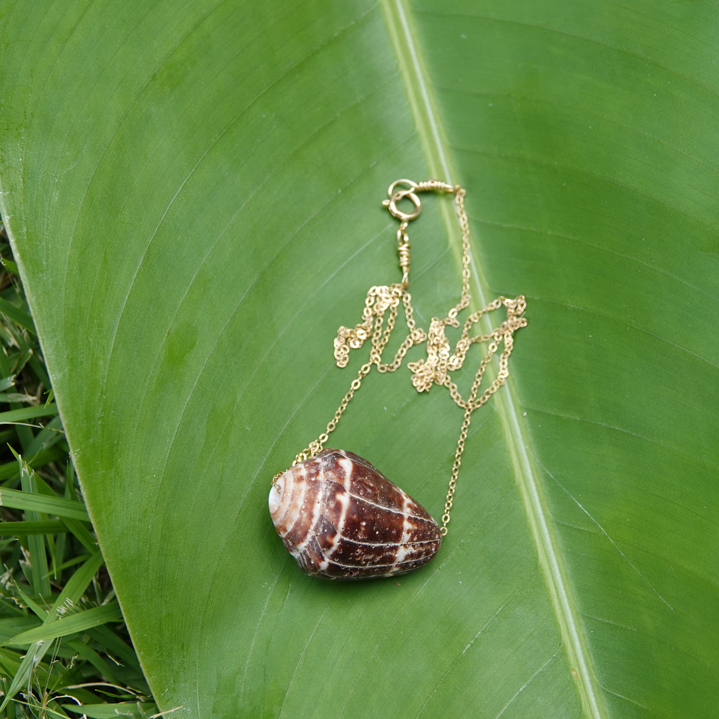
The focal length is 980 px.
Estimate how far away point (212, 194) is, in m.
0.17
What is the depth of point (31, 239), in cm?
16.0
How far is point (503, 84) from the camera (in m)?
0.18
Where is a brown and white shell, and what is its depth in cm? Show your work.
Position in the image: (350, 519)
Edge pixels: (272, 490), (436, 551)
Apparent span = √((436 - 272)² + (551 - 490)²) = 175 px
True span ≈ 3.0 cm
Distance from the camera = focal length × true span / apparent span = 980 × 3.0 / 175 = 16.8 cm
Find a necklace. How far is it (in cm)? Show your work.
Position in the image: (343, 481)
Edge pixels: (332, 576), (464, 191)
Apparent span = √((464 - 332)² + (576 - 191)²) = 407 px
True span ≈ 7.0 cm
Distance from the camera = focal length × true span / apparent span = 980 × 7.0 / 407 = 16.9 cm
